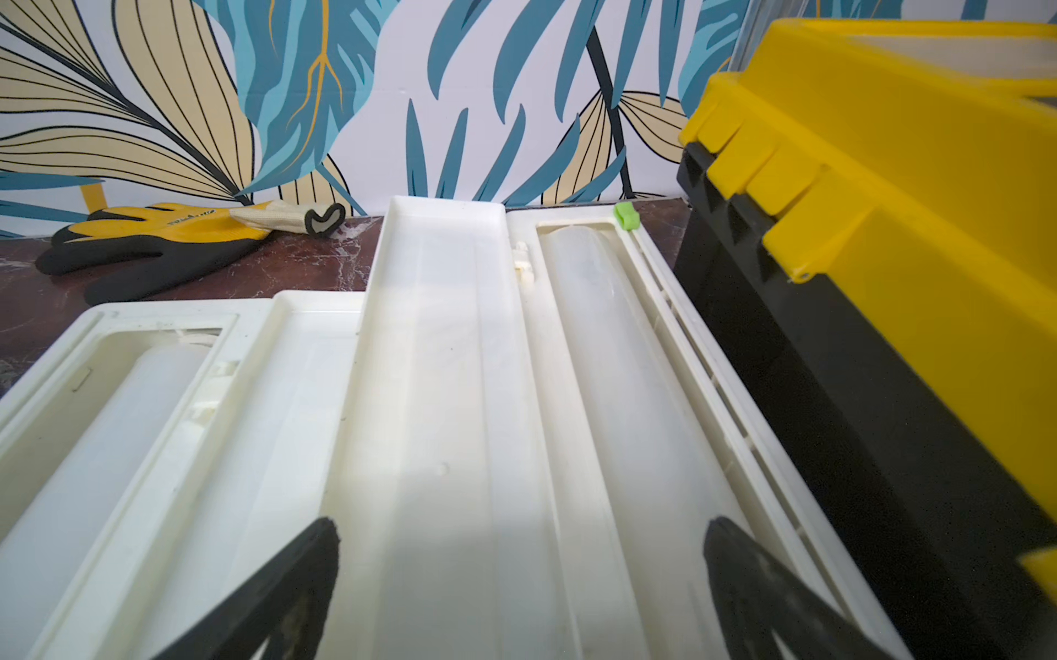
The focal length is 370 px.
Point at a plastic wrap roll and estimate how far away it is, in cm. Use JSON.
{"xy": [666, 484], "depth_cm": 14.2}
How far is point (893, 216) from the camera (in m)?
0.106
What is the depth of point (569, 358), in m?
0.177
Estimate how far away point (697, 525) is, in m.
0.133
